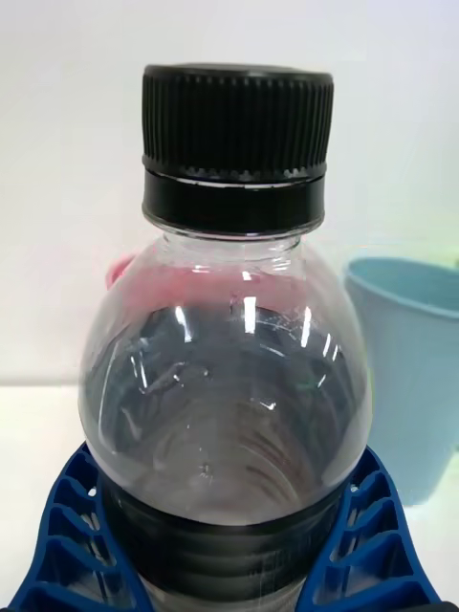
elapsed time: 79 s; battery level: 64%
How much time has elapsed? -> 79 seconds
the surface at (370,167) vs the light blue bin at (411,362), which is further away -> the surface at (370,167)
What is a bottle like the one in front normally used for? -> It is used for holding drinks.
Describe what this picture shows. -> A clear plastic bottle with a black cap sits between blue gripper fingers, with a light blue container and a pale wall behind it.
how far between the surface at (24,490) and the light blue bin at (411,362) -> about 0.377 metres
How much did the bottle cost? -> Can't tell from the photo.
